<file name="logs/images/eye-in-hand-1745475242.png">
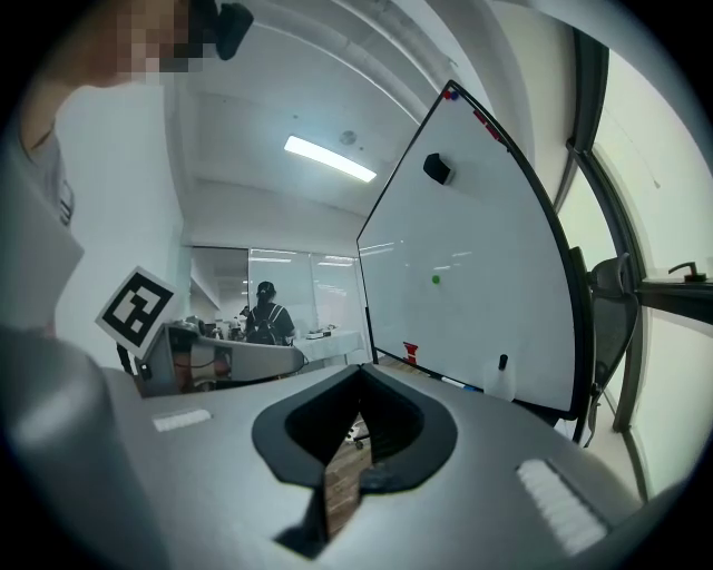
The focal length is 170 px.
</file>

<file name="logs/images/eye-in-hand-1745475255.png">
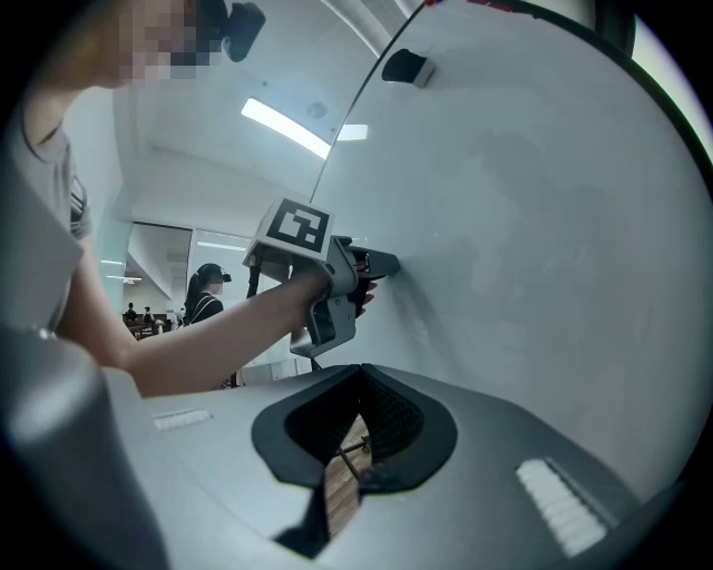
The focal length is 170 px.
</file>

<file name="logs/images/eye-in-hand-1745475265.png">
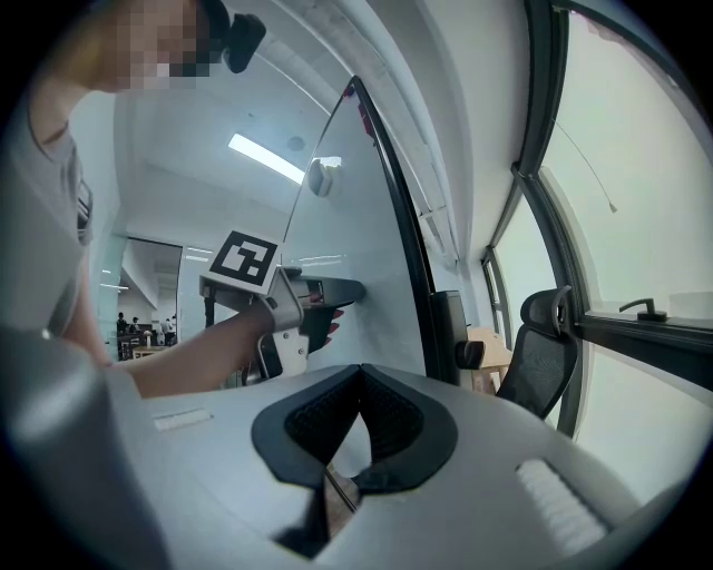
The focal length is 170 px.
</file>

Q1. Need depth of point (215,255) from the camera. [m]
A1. 0.12

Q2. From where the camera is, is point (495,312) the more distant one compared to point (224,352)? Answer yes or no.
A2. yes

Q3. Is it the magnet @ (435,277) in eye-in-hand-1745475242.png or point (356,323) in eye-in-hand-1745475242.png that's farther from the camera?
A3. point (356,323) in eye-in-hand-1745475242.png

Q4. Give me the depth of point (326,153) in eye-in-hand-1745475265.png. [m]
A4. 0.40

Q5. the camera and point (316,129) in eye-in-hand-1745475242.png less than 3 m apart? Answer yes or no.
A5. yes

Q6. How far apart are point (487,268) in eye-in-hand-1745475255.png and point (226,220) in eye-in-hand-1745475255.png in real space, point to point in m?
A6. 2.97

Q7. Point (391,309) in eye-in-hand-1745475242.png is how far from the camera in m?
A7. 0.89

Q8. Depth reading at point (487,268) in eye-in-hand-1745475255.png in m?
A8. 0.14

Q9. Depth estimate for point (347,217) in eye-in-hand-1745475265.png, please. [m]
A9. 0.29

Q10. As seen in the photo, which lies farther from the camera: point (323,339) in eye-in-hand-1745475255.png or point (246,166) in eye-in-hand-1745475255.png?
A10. point (246,166) in eye-in-hand-1745475255.png

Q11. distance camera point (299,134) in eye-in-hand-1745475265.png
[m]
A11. 1.44

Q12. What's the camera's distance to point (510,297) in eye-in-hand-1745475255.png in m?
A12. 0.12

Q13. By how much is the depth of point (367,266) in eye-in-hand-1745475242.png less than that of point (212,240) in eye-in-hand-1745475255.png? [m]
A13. 0.73

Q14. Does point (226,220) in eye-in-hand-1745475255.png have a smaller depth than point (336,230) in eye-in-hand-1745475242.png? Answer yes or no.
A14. yes

